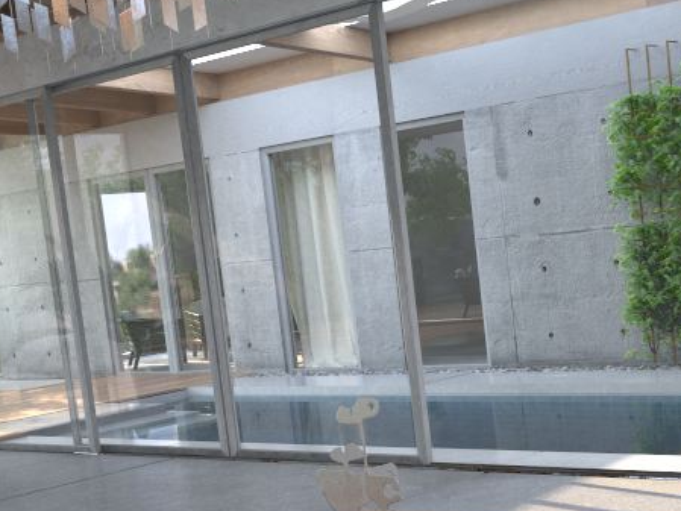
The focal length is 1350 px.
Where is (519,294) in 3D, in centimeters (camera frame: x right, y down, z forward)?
(168, 37, 1260)

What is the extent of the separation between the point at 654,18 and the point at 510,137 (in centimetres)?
184

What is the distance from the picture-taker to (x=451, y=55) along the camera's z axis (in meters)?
13.0

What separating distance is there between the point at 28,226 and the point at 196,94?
2.19 meters

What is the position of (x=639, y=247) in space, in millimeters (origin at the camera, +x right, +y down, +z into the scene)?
(2559, -73, 11404)

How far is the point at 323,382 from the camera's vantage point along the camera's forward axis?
28.1 feet

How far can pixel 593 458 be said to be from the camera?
7.53 metres

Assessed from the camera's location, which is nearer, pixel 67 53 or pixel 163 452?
pixel 67 53

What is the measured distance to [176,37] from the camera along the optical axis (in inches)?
356

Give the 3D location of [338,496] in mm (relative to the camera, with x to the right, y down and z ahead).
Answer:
(-6, 775, 4306)

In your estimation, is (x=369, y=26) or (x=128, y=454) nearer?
(x=369, y=26)

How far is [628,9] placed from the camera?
38.2ft

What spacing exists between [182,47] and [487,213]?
4.55m

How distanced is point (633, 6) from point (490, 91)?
1.65 m

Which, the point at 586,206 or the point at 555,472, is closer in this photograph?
the point at 555,472

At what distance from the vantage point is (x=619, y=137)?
1145 cm

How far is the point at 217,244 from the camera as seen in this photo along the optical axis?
361 inches

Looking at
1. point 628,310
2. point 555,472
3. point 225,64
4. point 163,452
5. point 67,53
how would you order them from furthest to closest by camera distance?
point 628,310, point 163,452, point 225,64, point 555,472, point 67,53

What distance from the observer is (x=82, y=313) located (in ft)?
34.0

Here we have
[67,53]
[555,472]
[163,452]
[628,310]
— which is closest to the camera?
[67,53]

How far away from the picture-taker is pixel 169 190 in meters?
9.49

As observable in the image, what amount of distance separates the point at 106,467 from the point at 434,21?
584cm

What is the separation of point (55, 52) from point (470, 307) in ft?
16.2
